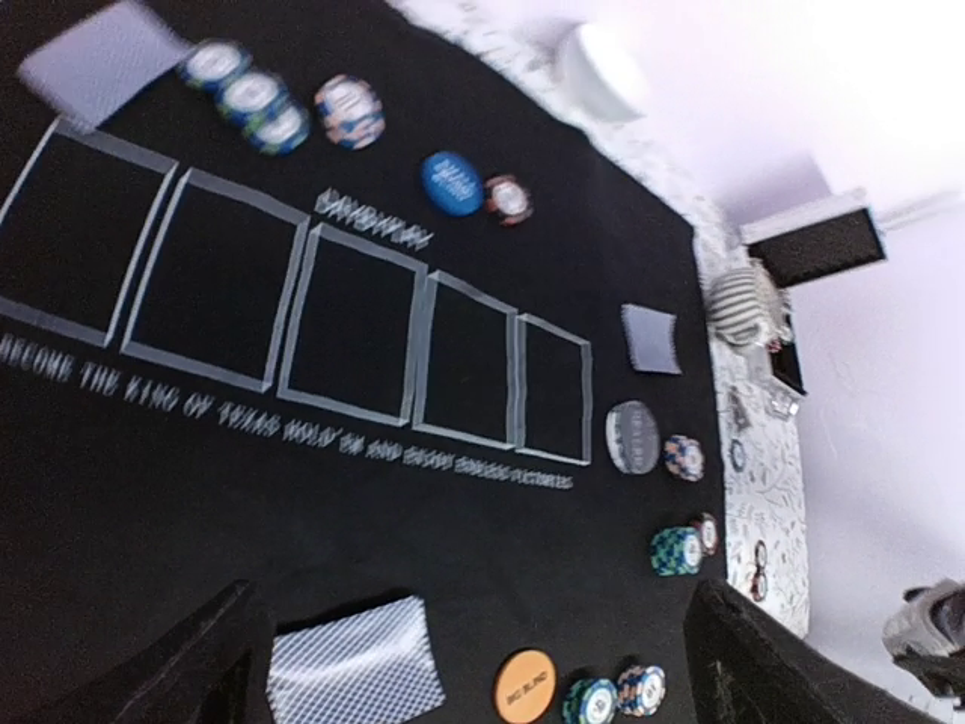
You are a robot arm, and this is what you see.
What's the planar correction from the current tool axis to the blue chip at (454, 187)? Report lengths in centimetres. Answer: It's 1.7 cm to the left and 4.5 cm up.
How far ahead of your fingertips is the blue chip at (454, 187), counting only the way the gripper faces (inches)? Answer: The blue chip at (454, 187) is 11.6 in ahead.
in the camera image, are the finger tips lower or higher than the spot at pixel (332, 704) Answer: In the camera image, the finger tips appear higher than the spot at pixel (332, 704).
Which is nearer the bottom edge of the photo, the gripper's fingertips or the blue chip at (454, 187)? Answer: The gripper's fingertips are closer to the bottom edge than the blue chip at (454, 187).
